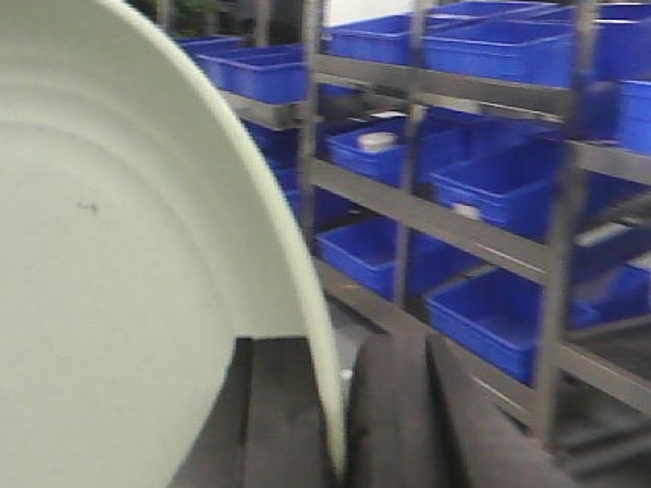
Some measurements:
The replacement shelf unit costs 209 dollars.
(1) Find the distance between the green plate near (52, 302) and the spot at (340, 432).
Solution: 101 millimeters.
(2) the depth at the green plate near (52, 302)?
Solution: 175 millimeters.
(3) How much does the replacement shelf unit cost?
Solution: 209 dollars
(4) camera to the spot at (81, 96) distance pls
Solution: 165 millimeters.
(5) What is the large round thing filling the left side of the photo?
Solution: It looks like a plate or shallow dish seen very close up.
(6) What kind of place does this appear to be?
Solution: A storage area with metal shelving
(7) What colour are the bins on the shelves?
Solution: The bins are blue.
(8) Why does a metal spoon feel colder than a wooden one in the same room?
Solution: Metal conducts heat away from your hand faster than wood does.
